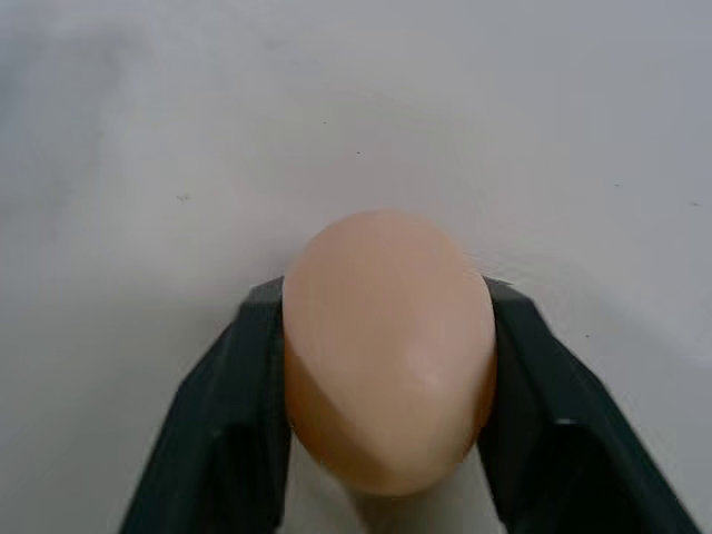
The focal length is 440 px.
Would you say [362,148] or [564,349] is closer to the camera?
[564,349]

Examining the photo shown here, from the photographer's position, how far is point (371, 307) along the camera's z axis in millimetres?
68

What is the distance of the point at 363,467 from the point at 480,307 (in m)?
0.031

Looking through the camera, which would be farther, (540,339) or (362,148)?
(362,148)

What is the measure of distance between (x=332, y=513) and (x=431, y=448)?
28mm

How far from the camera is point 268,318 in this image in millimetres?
69

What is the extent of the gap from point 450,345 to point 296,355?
0.077 feet

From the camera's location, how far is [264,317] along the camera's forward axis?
0.069 metres

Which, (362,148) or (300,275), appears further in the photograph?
(362,148)

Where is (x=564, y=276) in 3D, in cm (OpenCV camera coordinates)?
(5.7, 0.3, 11.6)

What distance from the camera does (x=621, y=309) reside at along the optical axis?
10.9cm

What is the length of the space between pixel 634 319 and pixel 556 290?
0.019m

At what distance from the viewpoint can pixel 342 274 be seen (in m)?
0.072

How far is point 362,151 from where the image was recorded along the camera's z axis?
152 mm

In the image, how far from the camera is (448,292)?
71 millimetres

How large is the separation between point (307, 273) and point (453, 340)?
0.085 feet

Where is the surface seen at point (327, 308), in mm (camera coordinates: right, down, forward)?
(-4, 7, 69)

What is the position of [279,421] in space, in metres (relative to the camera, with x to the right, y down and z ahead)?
(-0.010, 0.023, 0.066)

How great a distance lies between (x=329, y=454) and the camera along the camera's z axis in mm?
67

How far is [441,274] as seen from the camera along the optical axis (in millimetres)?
73

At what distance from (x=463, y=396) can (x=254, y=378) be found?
3.1cm
